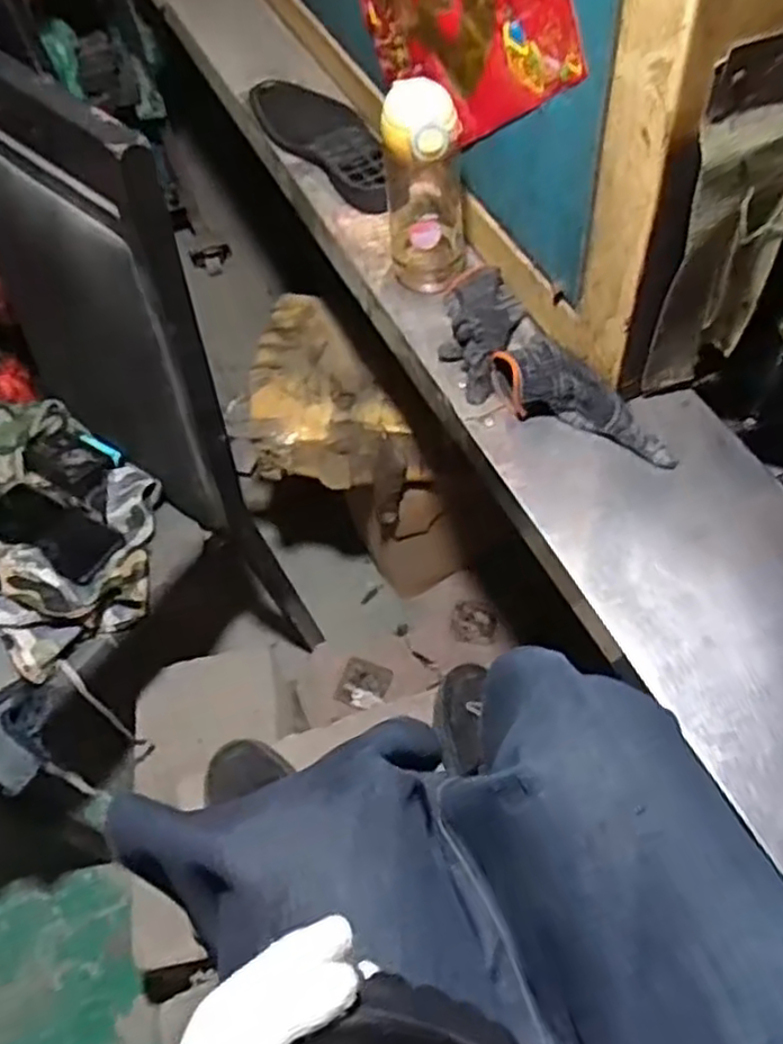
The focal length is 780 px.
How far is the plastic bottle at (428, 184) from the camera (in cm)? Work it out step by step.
Edges: (417, 76), (428, 294)
Physical span ≈ 20.3 cm
Apparent span = √((428 − 417)² + (294 − 76)²) = 218 px
Distance = focal length × physical span / apparent span = 780 × 20.3 / 218 = 72.6 cm
